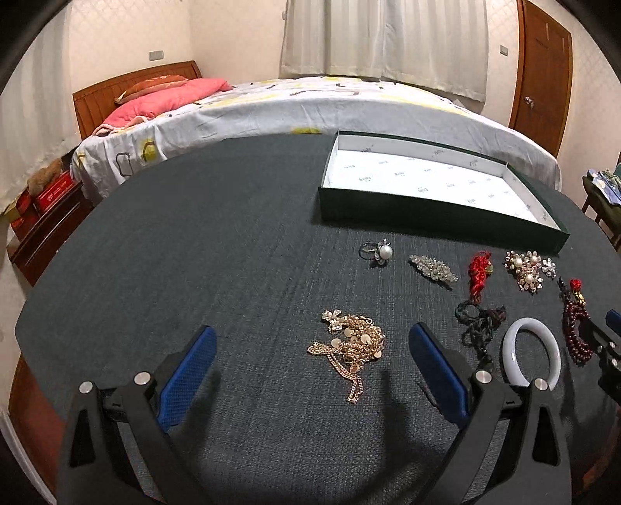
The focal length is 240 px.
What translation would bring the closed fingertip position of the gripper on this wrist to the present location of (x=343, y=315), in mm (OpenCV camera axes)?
(20, 2, 26)

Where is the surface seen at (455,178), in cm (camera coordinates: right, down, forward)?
(22.0, -12.7, 30.4)

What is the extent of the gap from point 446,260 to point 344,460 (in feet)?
0.578

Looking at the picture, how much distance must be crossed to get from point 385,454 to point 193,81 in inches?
68.99

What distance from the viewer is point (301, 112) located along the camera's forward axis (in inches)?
20.43

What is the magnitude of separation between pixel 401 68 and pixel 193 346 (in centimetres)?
201.5

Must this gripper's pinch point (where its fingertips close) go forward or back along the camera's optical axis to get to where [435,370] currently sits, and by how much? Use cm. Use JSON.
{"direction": "back", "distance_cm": 5.2}

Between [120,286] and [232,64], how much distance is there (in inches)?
86.52

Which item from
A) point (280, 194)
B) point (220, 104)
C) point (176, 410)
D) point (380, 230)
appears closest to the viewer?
point (176, 410)

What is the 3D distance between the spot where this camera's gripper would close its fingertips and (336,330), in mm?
25

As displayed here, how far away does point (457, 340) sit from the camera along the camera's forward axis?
0.449 ft

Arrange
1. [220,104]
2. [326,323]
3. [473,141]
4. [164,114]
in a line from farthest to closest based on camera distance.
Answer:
[164,114], [220,104], [473,141], [326,323]

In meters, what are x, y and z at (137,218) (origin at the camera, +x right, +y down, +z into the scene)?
(-0.246, -0.059, 0.260)

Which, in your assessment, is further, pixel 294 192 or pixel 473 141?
pixel 473 141

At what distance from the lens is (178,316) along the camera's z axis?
15.7 cm

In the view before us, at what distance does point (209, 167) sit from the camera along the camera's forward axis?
36.7cm

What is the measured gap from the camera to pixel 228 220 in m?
0.239

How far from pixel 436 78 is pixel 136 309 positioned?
2082 mm

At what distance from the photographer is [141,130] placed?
0.579m

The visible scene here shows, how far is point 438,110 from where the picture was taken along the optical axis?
1.465 ft

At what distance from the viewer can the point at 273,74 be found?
1.501 meters

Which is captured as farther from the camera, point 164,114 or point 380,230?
point 164,114

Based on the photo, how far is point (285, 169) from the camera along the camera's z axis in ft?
1.086

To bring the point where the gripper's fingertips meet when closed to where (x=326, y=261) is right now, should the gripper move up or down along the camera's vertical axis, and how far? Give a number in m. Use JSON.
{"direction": "up", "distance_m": 0.035}

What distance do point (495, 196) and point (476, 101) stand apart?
6.373 ft

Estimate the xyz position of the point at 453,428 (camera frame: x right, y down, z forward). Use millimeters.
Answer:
(82, 98, 95)
